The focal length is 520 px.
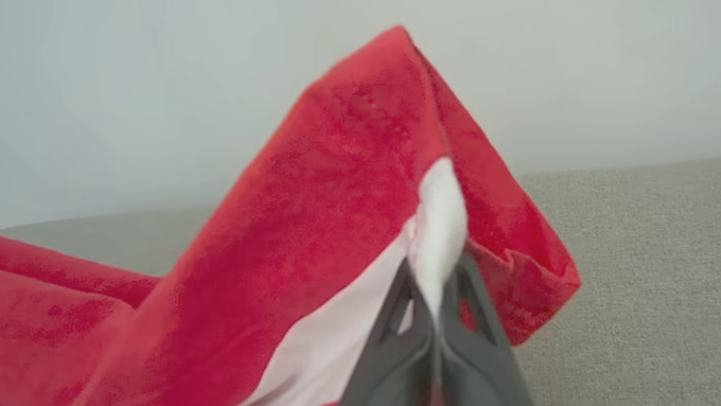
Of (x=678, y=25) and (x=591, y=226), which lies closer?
(x=591, y=226)

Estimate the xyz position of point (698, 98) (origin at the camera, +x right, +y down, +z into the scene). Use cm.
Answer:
(36.4, -11.7, 51.4)

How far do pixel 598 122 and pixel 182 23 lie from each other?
48.0 centimetres

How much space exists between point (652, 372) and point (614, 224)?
0.436 feet

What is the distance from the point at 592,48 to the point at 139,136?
1.876 feet

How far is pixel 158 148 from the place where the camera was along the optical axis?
0.740 meters

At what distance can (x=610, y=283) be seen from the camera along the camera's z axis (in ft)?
0.976

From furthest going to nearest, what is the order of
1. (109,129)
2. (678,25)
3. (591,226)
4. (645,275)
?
1. (109,129)
2. (678,25)
3. (591,226)
4. (645,275)

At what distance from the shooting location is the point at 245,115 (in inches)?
26.69

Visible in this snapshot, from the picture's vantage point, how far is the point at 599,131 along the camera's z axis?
56.4 centimetres

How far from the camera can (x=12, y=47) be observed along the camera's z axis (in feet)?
2.340

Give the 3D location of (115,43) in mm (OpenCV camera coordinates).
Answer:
(-281, -183, 672)

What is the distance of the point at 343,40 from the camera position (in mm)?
594

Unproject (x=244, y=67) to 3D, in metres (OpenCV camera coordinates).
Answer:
(-0.130, -0.155, 0.644)

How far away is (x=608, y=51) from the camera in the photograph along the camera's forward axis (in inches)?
20.45

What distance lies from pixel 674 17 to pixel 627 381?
1.348 ft

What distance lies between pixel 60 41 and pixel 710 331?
74.4 centimetres

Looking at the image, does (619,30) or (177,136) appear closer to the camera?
(619,30)

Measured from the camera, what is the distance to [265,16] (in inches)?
23.75

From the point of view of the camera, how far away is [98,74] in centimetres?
70.2

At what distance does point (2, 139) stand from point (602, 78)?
31.38 inches

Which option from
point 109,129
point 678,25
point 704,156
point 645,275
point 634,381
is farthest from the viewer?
point 109,129
